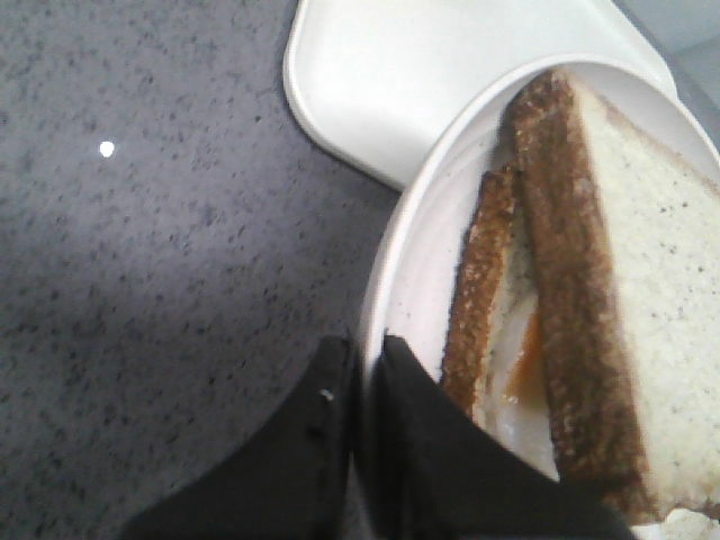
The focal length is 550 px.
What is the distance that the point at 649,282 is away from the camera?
15.2 cm

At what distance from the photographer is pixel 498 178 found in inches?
6.68

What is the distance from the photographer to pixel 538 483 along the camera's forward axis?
68mm

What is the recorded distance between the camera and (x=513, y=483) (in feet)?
0.221

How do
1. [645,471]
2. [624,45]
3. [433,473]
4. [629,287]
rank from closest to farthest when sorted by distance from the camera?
1. [433,473]
2. [645,471]
3. [629,287]
4. [624,45]

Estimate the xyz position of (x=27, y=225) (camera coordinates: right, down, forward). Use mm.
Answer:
(-104, -6, 174)

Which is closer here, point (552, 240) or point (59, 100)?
point (552, 240)

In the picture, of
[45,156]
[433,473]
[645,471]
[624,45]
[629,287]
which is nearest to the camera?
[433,473]

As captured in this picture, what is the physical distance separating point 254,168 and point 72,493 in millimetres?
131

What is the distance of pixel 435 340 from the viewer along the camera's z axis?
15.6 centimetres

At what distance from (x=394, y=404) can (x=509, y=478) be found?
0.027m

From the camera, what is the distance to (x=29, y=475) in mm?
157

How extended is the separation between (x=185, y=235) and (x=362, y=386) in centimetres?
11.6

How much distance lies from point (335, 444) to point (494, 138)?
0.117 m

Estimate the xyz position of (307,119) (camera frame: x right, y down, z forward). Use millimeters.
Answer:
(-23, -55, 243)

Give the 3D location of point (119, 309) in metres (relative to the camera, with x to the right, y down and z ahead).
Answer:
(-0.080, 0.022, 0.184)

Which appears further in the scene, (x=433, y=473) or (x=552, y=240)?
(x=552, y=240)

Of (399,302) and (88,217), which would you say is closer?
(399,302)

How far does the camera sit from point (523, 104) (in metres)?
0.164

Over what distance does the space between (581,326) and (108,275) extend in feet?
0.482

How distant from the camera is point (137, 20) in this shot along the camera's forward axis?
215 millimetres

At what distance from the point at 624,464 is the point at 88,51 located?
0.693 feet

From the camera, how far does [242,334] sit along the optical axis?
208 mm
